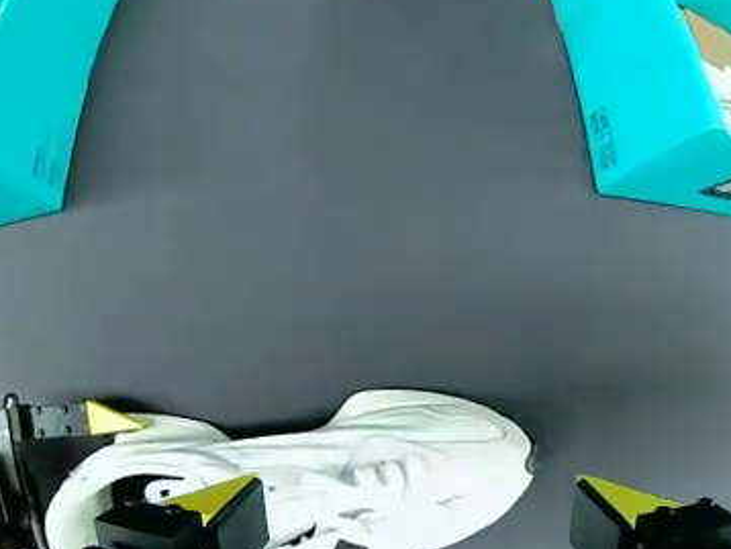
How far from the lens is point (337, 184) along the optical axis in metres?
0.294

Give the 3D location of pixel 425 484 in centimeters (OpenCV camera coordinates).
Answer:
(2.9, 10.7, 20.0)

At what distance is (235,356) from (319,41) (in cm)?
24.7

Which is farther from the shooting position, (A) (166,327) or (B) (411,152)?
(B) (411,152)

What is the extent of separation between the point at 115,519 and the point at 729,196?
43.6 cm

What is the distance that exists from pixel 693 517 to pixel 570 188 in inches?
11.66

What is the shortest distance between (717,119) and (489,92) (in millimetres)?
181

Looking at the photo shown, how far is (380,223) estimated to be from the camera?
292mm

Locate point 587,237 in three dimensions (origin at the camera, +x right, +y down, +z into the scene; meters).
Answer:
(0.172, -0.033, 0.304)

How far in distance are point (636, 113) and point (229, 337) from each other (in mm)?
321

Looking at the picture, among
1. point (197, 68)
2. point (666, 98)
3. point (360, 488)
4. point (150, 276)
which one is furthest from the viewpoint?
point (197, 68)

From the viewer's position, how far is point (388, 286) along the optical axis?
11.29 inches

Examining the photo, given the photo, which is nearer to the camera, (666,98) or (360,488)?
(360,488)

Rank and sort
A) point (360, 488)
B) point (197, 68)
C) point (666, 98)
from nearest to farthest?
point (360, 488)
point (666, 98)
point (197, 68)

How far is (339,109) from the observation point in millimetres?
302

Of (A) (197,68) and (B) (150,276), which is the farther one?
(A) (197,68)

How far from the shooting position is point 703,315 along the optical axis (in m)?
0.306

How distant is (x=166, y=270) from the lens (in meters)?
0.277

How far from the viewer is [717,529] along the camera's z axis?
47 millimetres

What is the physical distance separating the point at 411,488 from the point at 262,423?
0.117 metres

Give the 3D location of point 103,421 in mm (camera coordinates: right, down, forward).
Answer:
(-164, 83, 217)

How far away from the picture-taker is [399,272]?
0.947 feet

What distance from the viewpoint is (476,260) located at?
294 millimetres
